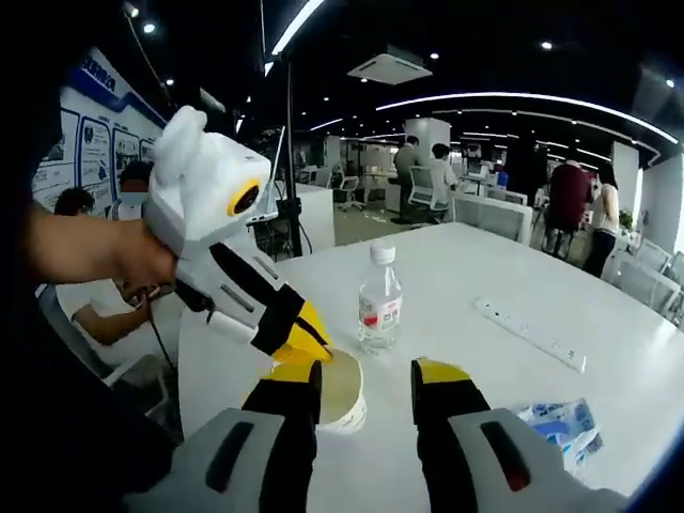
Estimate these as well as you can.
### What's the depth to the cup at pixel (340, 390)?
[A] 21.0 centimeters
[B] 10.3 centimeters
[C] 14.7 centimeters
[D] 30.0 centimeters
C

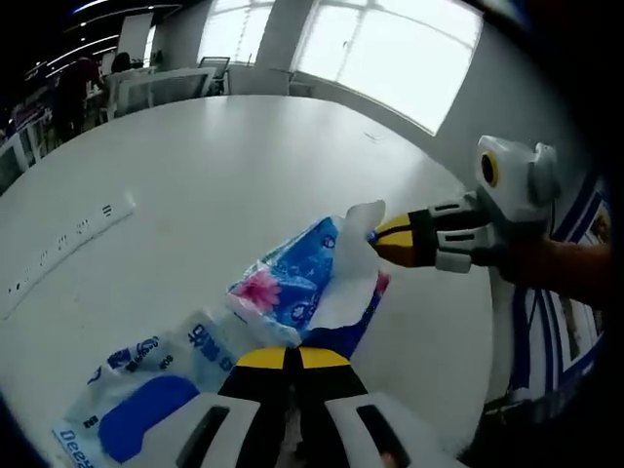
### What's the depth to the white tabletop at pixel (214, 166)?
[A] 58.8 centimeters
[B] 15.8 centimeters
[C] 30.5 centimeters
C

